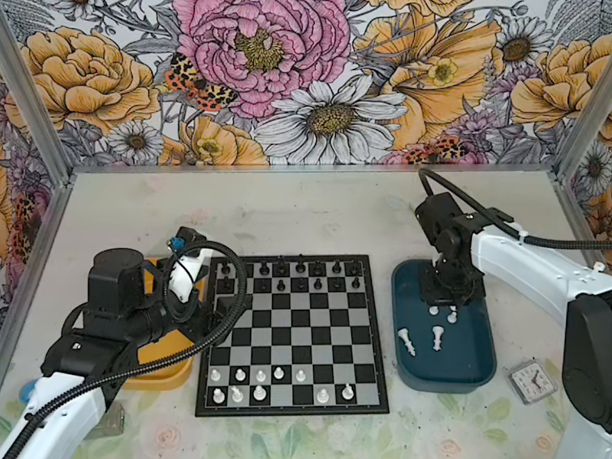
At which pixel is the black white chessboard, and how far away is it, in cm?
(306, 343), 93.6 cm
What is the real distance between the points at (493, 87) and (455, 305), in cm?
51.5
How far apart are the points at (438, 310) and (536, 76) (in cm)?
53.2
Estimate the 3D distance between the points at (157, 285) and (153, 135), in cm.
56.9
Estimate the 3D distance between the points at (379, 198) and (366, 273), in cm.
22.9
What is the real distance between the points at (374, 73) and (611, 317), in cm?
71.4
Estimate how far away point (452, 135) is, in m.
1.214
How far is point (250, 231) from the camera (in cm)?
113.2
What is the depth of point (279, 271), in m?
1.032
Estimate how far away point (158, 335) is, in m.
0.669
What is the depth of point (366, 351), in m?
0.929
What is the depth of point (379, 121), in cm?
118.0
